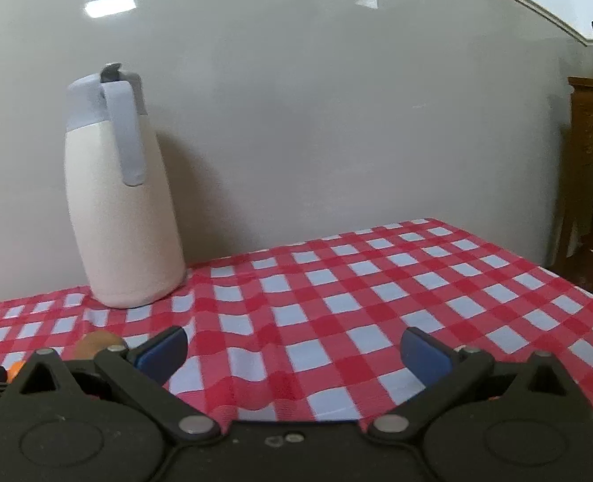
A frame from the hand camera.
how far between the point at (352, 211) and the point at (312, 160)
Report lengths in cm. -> 10.9 cm.
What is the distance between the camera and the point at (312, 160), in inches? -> 19.1 in.
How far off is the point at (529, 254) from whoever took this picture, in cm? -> 74.7 cm.
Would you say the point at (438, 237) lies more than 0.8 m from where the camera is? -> No.
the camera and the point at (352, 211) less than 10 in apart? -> No.
